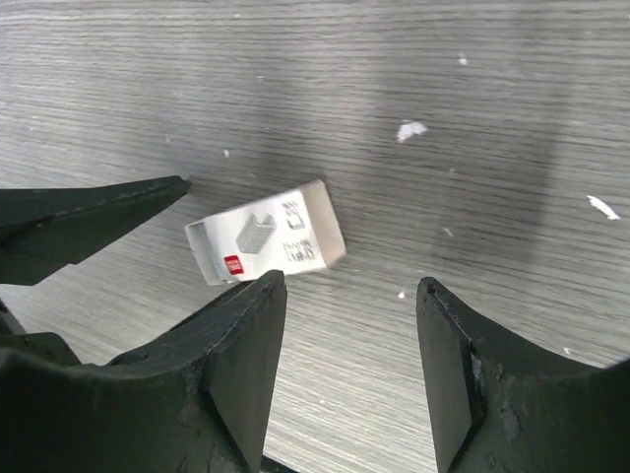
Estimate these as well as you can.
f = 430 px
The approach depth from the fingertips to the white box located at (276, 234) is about 0.9 in.
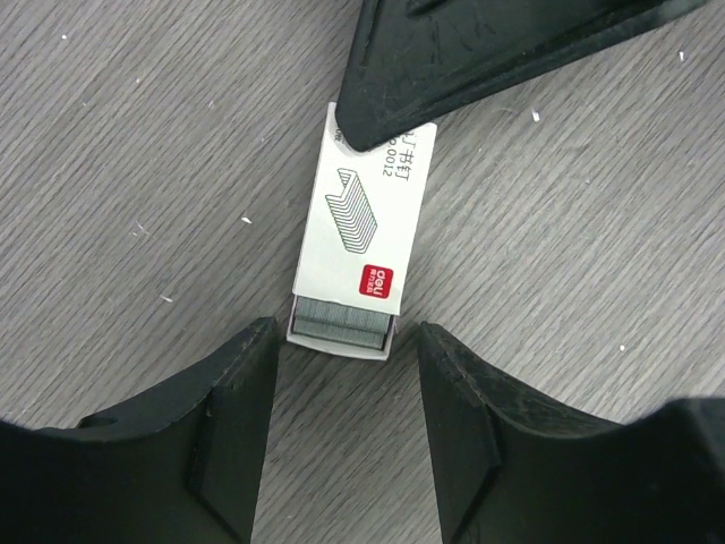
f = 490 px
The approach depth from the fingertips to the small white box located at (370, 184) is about 1.0 in.
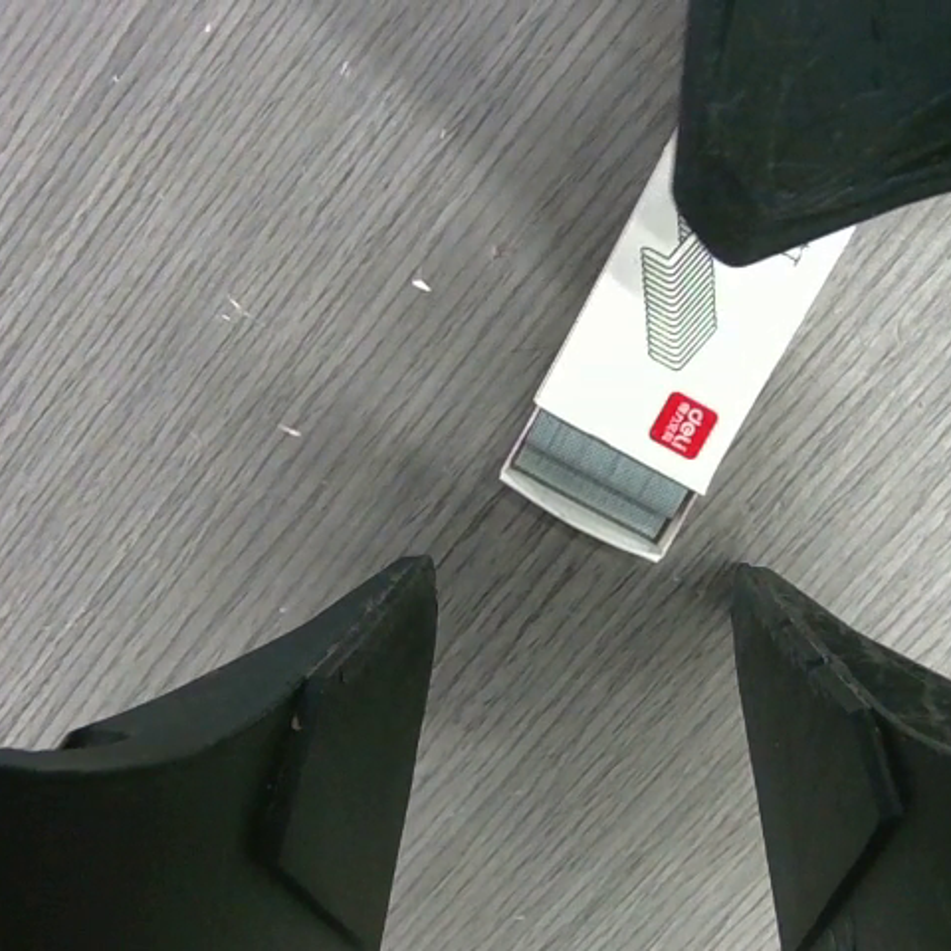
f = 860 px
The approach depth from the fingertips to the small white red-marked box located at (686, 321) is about 0.8 in.
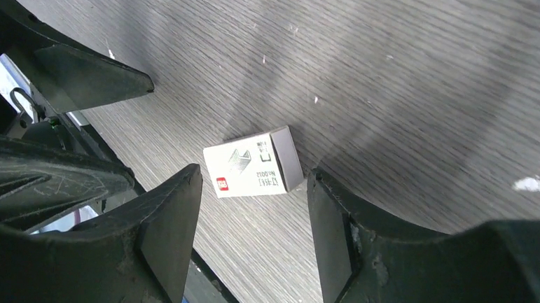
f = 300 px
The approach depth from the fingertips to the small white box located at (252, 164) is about 0.3 in.
